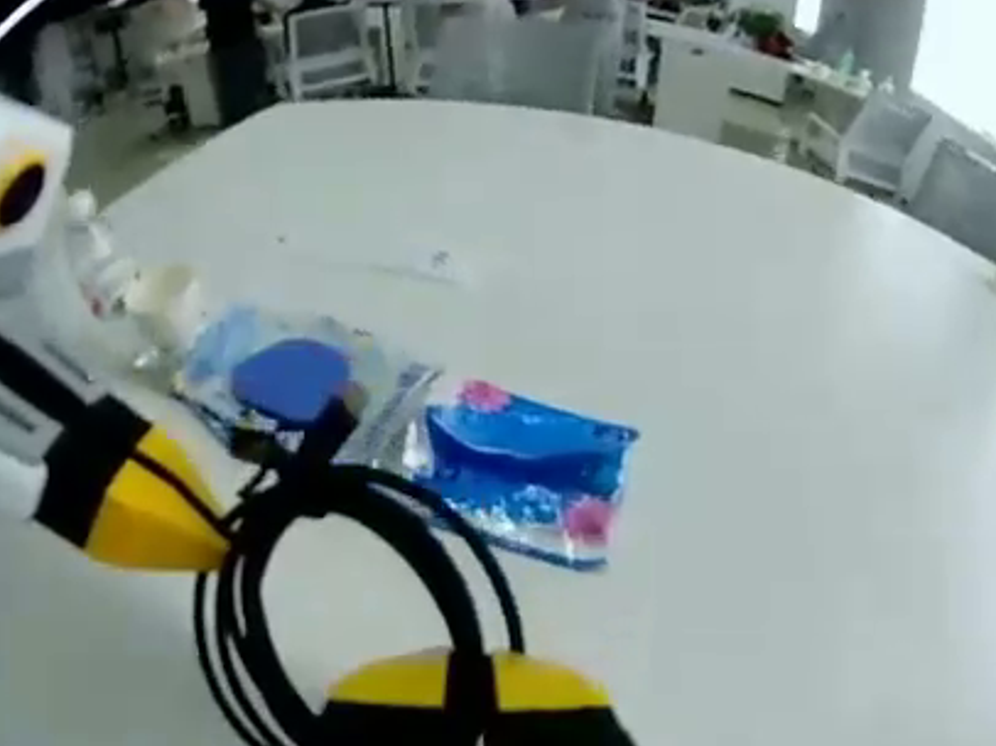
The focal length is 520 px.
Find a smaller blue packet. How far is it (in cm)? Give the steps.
Position in the image: (531, 469)
Opposite edges: (404, 436), (620, 504)
Apparent size = sqrt((620 - 404)**2 + (504 - 436)**2) = 226 px
Physical size ~ 13.9 cm
Distance = focal length * physical size / apparent size = 520 * 13.9 / 226 = 32.0 cm
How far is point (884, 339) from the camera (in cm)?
41.1
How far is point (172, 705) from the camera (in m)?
0.23
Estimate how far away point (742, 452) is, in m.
0.33
